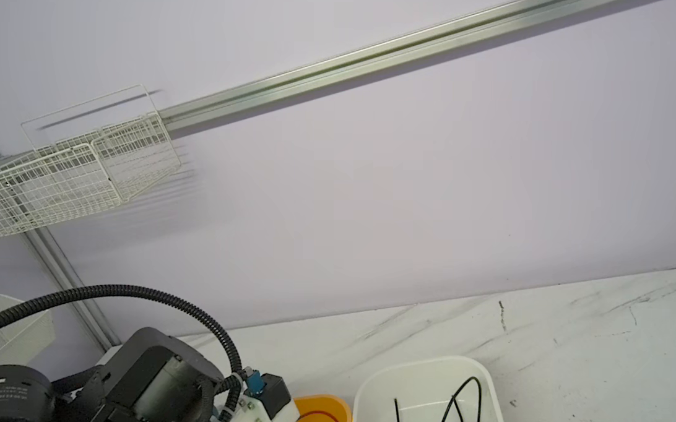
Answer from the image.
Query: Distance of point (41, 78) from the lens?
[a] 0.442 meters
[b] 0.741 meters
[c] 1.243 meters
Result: [b] 0.741 meters
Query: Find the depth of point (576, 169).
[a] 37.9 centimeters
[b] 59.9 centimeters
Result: [b] 59.9 centimeters
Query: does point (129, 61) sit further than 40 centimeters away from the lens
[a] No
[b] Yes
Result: [b] Yes
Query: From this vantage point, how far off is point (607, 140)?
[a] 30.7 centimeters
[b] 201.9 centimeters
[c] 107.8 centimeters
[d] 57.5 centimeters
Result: [d] 57.5 centimeters
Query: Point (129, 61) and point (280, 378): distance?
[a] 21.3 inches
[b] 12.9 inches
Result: [a] 21.3 inches
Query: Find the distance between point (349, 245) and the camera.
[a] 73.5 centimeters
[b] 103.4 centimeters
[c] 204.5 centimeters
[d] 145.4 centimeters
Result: [a] 73.5 centimeters
